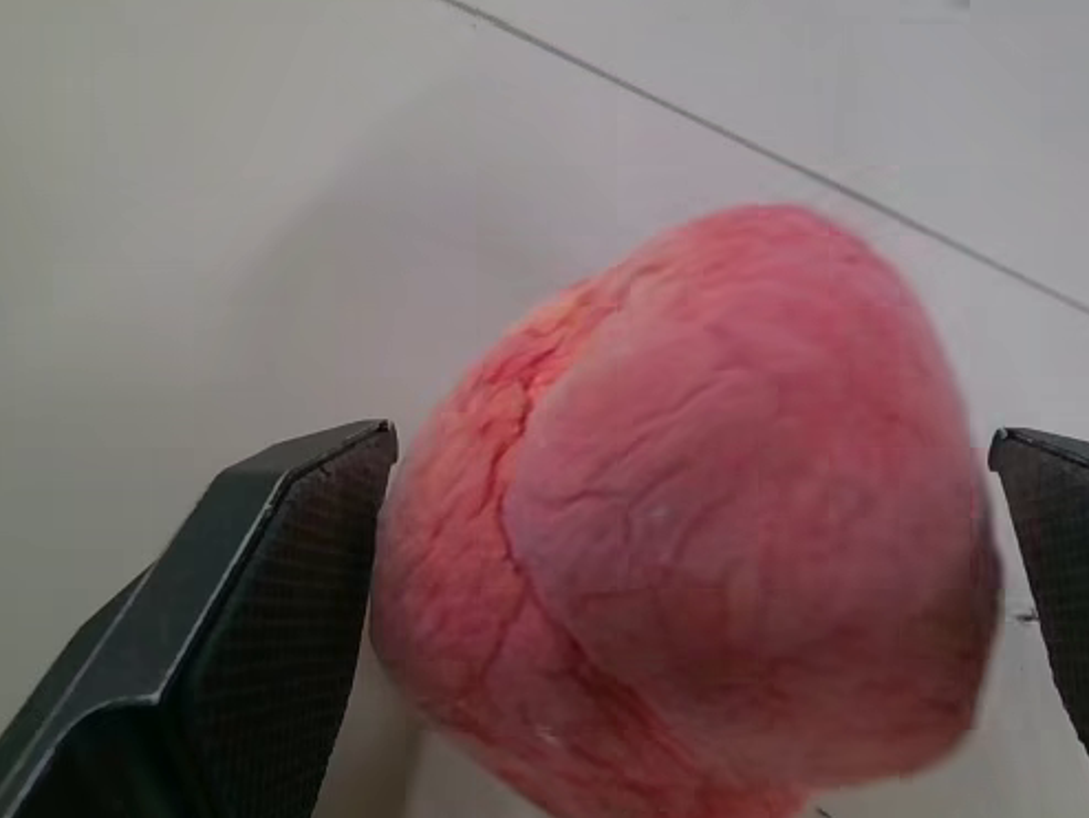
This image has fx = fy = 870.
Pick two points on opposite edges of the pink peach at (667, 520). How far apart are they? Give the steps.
Physical size ≈ 6.1 cm
Edges: (574, 288), (788, 817)
Size in the image = √((788 − 574)² + (817 − 288)²) = 571 px
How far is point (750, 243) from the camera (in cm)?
8.2
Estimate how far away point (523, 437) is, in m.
0.077
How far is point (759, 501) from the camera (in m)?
0.069
